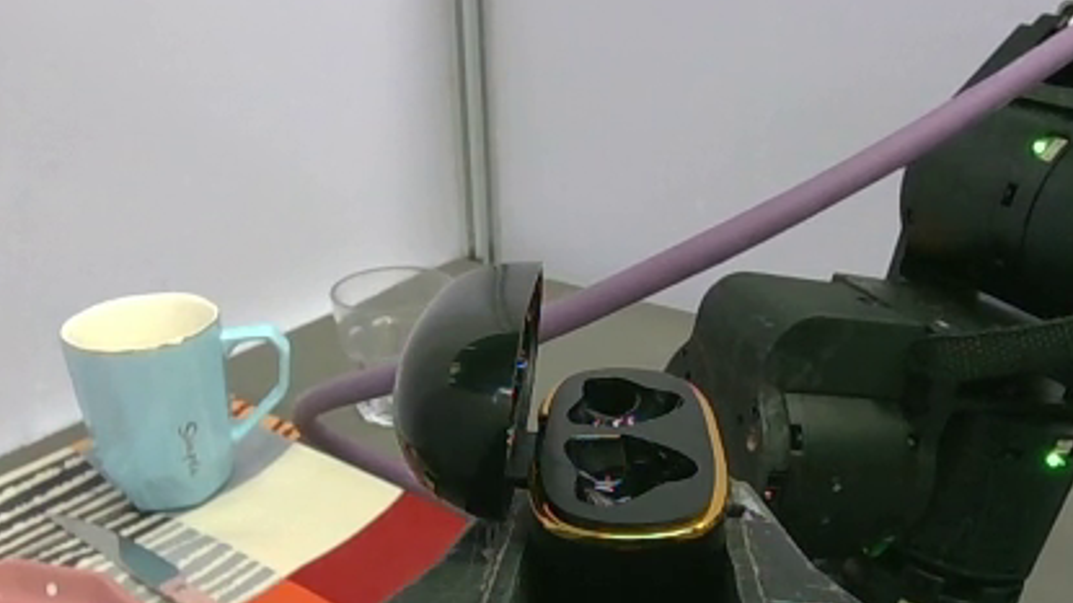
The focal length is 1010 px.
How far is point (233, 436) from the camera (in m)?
0.60
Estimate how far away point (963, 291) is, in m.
0.28
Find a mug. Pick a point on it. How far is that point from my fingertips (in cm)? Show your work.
Where the fingertips would meet: at (630, 510), depth ≈ 14.9 cm
Mug: at (140, 353), depth ≈ 53.3 cm
Ahead = object depth - fingertip depth = 53.3 - 14.9 = 38.4 cm
Right of the fingertips ≈ -25.7 cm
Down from the fingertips ≈ -3.3 cm
Total distance = √(ahead² + right² + down²) = √(38.4² + (-25.7)² + (-3.3)²) = 46.3 cm
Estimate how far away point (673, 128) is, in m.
0.90
